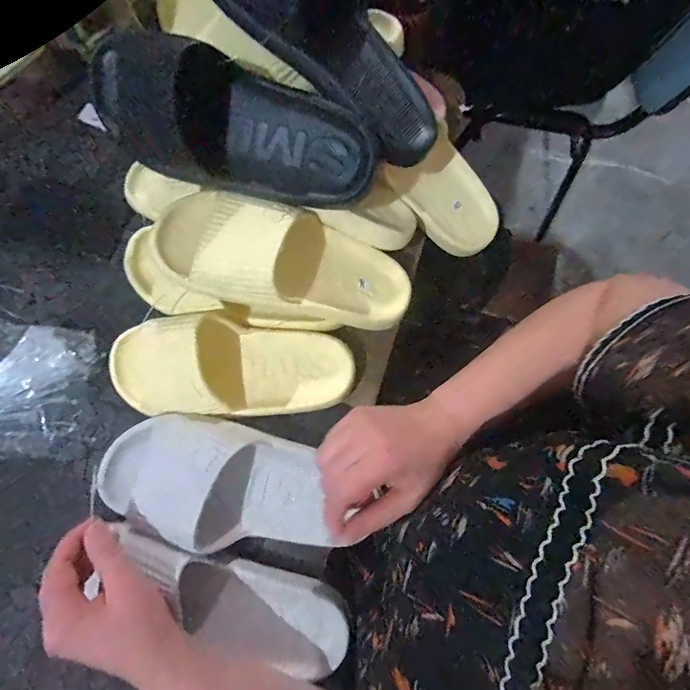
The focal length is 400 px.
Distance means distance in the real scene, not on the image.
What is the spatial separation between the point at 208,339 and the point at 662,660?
1.184ft

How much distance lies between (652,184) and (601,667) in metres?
1.519

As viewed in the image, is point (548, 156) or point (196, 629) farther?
point (548, 156)

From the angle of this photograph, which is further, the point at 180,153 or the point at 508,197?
the point at 508,197

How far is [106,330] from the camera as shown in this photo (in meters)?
0.448

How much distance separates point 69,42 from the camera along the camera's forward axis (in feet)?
1.606

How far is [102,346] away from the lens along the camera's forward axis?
1.443 ft

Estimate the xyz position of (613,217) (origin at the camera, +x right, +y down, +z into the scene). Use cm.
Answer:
(91.1, -43.2, 135.0)

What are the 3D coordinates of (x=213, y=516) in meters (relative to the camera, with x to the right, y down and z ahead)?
(-0.137, 0.179, 0.416)

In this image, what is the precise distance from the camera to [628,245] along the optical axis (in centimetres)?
133.9

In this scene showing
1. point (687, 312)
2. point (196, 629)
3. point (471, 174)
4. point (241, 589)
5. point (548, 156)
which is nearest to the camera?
point (687, 312)

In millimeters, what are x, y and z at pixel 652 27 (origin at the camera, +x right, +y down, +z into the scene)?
(477, -492, 617)

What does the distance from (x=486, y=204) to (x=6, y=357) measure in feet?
1.824

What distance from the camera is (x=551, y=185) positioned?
49.44 inches

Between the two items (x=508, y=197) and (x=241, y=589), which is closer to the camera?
(x=241, y=589)

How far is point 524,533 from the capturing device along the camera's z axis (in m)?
0.211

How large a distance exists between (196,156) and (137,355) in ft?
0.664

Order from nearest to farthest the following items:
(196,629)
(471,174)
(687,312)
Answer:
(687,312) < (196,629) < (471,174)

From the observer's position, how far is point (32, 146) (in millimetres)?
489

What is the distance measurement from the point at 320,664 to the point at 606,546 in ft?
1.006

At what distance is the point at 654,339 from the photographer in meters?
0.242

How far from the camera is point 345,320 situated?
16.13 inches

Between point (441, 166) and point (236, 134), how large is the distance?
24.0 cm
